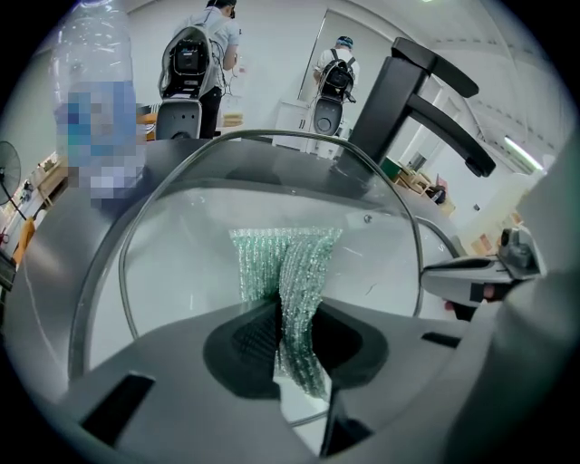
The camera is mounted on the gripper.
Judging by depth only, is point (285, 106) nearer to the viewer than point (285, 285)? no
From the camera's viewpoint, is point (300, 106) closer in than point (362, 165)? no
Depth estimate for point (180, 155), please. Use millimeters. 114
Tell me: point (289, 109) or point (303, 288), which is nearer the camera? point (303, 288)
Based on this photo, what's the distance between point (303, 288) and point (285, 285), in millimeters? 12
